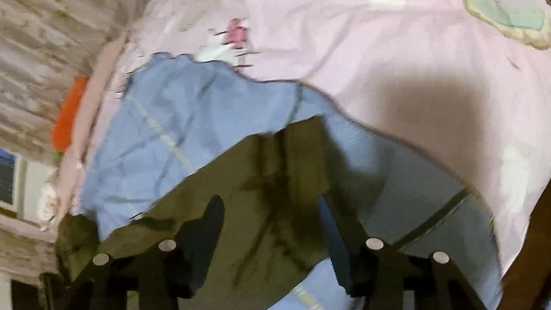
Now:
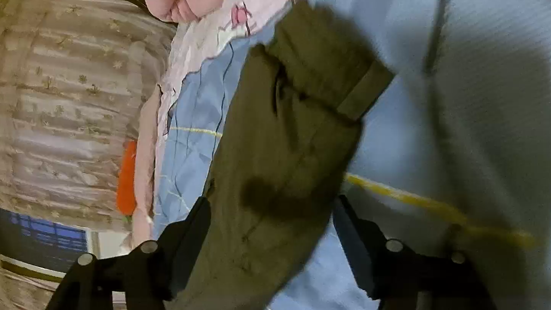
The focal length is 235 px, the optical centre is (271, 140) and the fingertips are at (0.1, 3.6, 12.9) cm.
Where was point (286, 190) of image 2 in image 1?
[246, 263]
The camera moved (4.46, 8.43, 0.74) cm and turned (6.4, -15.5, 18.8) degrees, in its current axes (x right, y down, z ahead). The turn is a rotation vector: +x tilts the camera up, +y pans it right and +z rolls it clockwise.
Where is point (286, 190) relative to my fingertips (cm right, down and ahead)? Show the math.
In image 1: (246, 263)
Lens distortion: too large to triangulate
Estimated depth ≈ 13.7 cm
Right of the camera = (x - centre x) * depth / focal length = (286 - 271) * 13.7 / 235 = 0.9 cm
Down from the camera = (y - centre y) * depth / focal length = (190 - 140) * 13.7 / 235 = 2.9 cm
From the fingertips = (right, down, depth) - fingertips = (0.9, 2.9, 13.7) - (0.1, 3.6, 12.9) = (0.8, -0.7, 0.8) cm
Between the fingers? maybe
